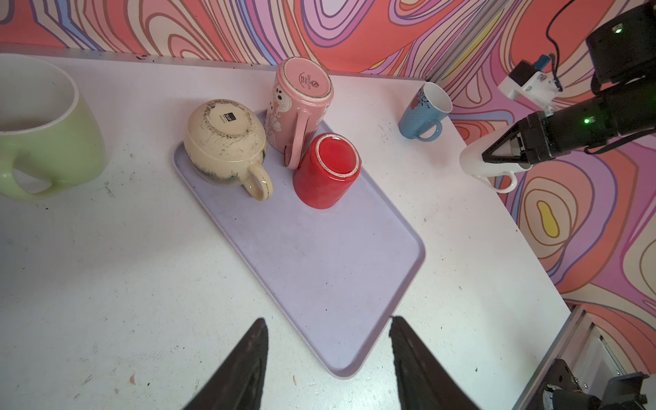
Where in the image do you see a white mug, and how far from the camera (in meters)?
(492, 166), 0.423 meters

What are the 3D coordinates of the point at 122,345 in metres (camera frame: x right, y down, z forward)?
(-0.209, 0.136, 0.231)

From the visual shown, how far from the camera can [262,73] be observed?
0.463m

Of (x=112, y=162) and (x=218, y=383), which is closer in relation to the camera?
(x=218, y=383)

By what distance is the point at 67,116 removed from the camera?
7.96 inches

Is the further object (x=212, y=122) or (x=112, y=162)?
(x=112, y=162)

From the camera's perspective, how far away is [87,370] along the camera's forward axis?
216 mm

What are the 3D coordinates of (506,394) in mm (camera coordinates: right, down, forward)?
(299, 306, 388)

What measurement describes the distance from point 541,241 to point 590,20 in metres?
0.481

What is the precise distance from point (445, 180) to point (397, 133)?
16.1 centimetres

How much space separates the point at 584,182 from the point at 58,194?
0.942 meters

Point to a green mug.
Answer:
[45,134]

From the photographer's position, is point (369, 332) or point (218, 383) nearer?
point (218, 383)

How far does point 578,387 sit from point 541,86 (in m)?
0.540

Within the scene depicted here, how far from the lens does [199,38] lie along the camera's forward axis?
41.0cm

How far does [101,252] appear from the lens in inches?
9.96

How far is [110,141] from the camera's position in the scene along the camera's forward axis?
0.989 ft

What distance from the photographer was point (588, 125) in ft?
0.978

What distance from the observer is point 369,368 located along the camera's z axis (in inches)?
12.47
